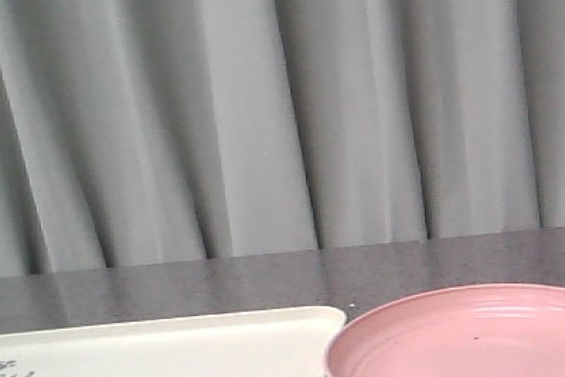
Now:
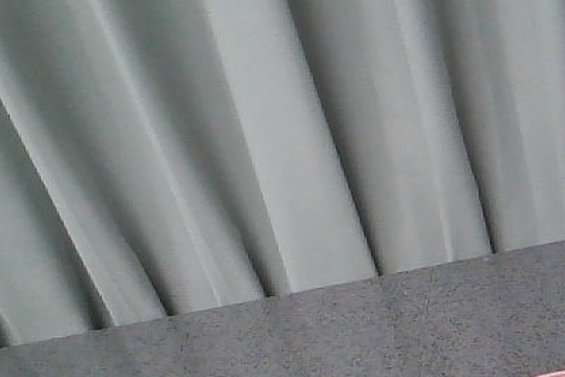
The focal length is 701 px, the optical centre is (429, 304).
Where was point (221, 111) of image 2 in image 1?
[196, 74]
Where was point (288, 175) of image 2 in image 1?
[248, 139]
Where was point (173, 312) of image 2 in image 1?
[113, 265]
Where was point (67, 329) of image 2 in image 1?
[4, 272]
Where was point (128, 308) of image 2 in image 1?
[69, 255]
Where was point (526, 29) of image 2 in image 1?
[476, 37]
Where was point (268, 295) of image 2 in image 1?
[210, 257]
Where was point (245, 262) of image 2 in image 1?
[194, 222]
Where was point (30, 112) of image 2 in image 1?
[17, 47]
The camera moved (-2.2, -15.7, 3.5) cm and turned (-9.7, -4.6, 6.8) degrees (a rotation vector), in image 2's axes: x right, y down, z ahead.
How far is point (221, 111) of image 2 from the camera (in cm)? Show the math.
In image 1: (196, 74)
Lens distortion: small
Without the rotation = (196, 74) rotated by (9.7, 4.6, -6.8) degrees = (210, -30)
Shift in y = -30 - 111 = -141 px
Pixels from centre = -30 - 304 = -334 px
Depth = (focal length · move down - pixels from centre · move ahead) / shift = (701 · (-15.7) - (-334) · 3.5) / (-141) = (-11005.7 - (-1169)) / (-141) = -9836.7 / (-141) = 69.8 cm
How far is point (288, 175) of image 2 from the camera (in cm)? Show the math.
In image 1: (248, 139)
Lens distortion: small
Without the rotation = (248, 139) rotated by (9.7, 4.6, -6.8) degrees = (273, 33)
Shift in y = 33 - 175 = -142 px
Pixels from centre = 33 - 304 = -271 px
Depth = (focal length · move down - pixels from centre · move ahead) / shift = (701 · (-15.7) - (-271) · 3.5) / (-142) = (-11005.7 - (-948.5)) / (-142) = -10057.2 / (-142) = 70.8 cm
